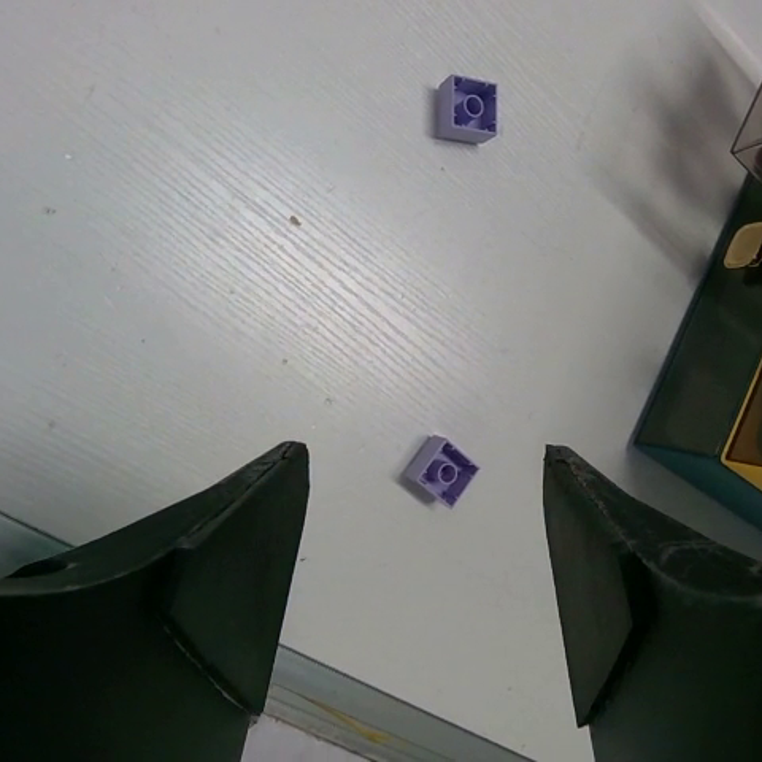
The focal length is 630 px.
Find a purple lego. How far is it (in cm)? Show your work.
Location: (465, 102)
Edge pixels: (466, 78), (466, 142)
Size in pixels = 142 - 78 = 64 px
Real size: about 3.7 cm
Depth = focal length * real size / size in pixels = 630 * 3.7 / 64 = 36.4 cm
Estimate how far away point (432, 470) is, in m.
0.380
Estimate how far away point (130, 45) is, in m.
0.313
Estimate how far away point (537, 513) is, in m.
0.437
